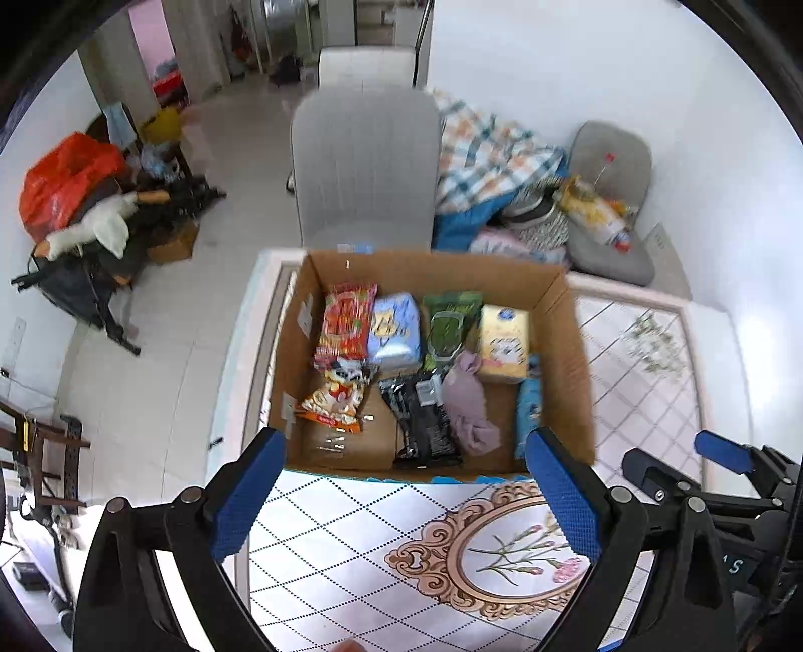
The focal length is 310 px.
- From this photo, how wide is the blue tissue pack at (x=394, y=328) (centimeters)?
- Around 6.6 centimeters
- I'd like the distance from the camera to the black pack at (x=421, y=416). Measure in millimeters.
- Around 350 millimeters
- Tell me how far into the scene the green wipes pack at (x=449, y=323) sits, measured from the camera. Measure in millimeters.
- Around 370 millimeters
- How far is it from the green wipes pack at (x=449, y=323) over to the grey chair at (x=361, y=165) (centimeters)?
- Around 54.1 centimeters
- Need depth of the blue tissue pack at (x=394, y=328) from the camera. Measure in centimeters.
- Around 38.3 centimeters
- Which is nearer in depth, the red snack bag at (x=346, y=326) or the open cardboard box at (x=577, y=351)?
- The open cardboard box
